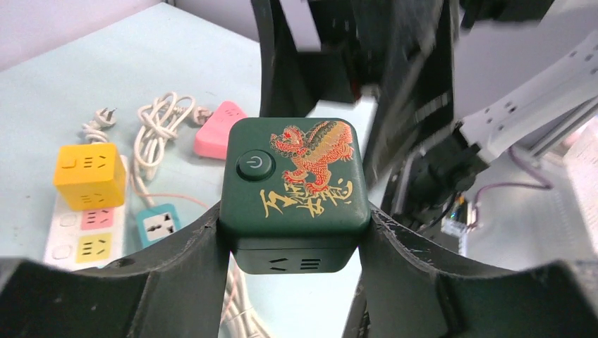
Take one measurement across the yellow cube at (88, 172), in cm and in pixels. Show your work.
Real size ≈ 8.0 cm
Opposite edges: (87, 144), (91, 209)
Apparent size = sqrt((91 - 87)^2 + (209 - 144)^2) = 65 px
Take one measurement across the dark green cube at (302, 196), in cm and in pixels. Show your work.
Real size ≈ 5.4 cm
Opposite edges: (221, 196), (366, 196)
Apparent size = 366 - 221 = 145 px
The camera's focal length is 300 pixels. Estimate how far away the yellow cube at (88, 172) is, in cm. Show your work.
Distance from the camera = focal length * real size / apparent size = 300 * 8.0 / 65 = 36.9 cm
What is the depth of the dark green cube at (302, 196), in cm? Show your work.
Distance from the camera = focal length * real size / apparent size = 300 * 5.4 / 145 = 11.2 cm
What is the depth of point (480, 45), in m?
0.64
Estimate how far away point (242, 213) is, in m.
0.11
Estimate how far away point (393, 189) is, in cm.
55.7
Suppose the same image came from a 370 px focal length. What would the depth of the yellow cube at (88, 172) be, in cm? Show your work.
Distance from the camera = focal length * real size / apparent size = 370 * 8.0 / 65 = 45.5 cm
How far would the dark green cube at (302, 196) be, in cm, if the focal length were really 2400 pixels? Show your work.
Distance from the camera = focal length * real size / apparent size = 2400 * 5.4 / 145 = 89.4 cm
